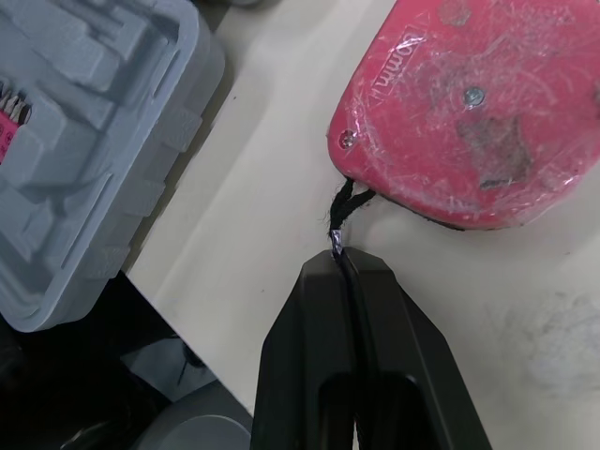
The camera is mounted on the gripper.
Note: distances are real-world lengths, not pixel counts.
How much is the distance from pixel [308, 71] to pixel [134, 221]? 73 millimeters
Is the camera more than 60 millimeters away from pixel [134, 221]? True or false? True
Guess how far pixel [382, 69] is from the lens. 88 millimeters
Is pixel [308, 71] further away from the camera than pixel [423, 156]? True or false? True
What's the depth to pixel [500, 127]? 78 millimeters
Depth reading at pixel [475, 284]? 91 millimeters
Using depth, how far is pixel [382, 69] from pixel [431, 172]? 28 millimeters
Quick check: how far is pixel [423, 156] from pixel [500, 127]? 16 millimeters
